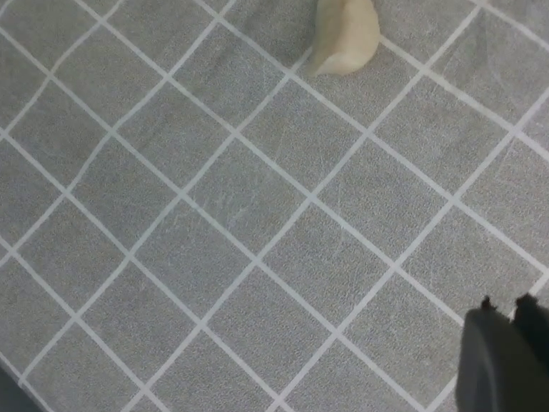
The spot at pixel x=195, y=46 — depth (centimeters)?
32.4 cm.
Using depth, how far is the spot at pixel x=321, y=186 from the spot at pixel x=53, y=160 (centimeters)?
13.9 cm.
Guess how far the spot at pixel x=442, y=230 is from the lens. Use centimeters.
28.6 cm.
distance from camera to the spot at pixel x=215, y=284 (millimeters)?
300 mm.
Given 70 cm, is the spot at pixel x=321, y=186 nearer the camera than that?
Yep.
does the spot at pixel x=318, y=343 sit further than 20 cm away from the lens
Yep.
